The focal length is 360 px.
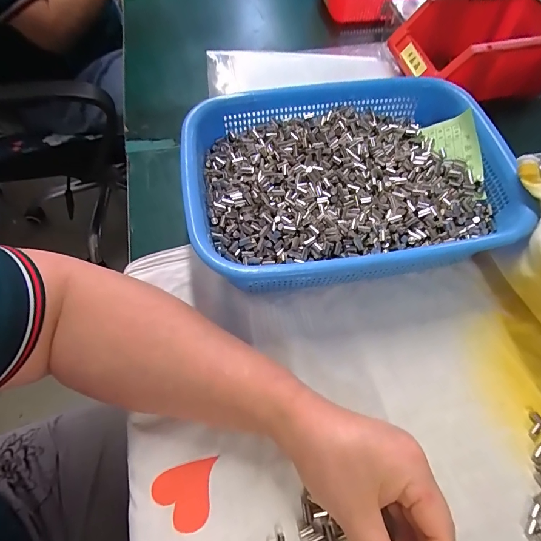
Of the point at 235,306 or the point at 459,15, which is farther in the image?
the point at 459,15

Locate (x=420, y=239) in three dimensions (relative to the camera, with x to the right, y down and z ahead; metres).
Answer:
(0.124, -0.026, 0.299)

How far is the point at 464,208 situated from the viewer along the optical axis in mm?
319

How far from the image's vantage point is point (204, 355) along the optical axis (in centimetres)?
24.5

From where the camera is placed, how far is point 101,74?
806 mm

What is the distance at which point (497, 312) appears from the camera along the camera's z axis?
319 millimetres

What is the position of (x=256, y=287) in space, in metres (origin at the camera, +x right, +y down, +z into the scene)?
(-0.011, 0.014, 0.306)

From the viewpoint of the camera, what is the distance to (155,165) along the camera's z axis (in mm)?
405

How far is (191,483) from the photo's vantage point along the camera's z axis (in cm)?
25.6

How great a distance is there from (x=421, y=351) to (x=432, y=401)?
4.0cm

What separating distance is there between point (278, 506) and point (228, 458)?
0.152 ft

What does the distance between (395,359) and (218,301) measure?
0.521ft

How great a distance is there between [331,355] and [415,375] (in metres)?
0.070

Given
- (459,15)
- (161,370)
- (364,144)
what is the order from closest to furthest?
(161,370) → (364,144) → (459,15)

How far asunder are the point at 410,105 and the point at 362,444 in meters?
0.338

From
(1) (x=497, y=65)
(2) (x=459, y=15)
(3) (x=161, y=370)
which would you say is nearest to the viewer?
(3) (x=161, y=370)

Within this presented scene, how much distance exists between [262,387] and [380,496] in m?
0.090

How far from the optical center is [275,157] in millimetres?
348

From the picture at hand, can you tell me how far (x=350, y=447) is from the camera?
0.211 metres

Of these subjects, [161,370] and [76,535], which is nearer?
[161,370]

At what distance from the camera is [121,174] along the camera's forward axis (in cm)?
124.9

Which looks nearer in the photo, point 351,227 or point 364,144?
point 351,227

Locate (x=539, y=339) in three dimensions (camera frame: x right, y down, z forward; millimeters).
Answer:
(230, 59, 306)
